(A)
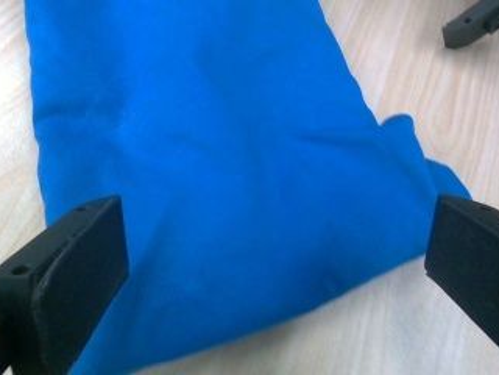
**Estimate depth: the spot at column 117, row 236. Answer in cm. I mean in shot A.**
Close to 8.7 cm.

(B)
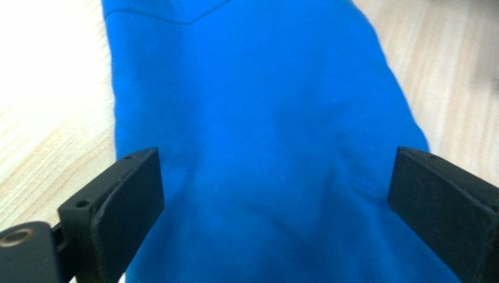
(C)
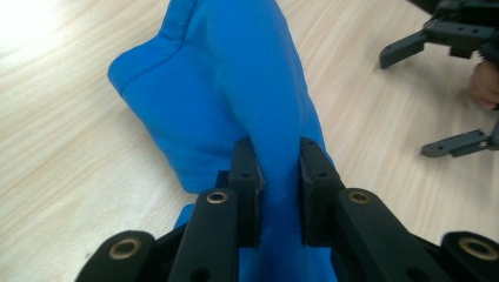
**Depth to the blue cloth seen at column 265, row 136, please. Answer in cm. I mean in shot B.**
10.8 cm.

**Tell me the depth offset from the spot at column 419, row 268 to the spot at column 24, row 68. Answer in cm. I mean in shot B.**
My estimate is 5.1 cm.

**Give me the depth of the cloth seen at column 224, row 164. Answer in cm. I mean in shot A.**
14.0 cm, roughly.

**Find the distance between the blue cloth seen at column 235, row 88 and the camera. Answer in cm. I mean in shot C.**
It's about 9.7 cm away.

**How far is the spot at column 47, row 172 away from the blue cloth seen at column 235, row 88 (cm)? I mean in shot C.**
Looks like 12.7 cm.

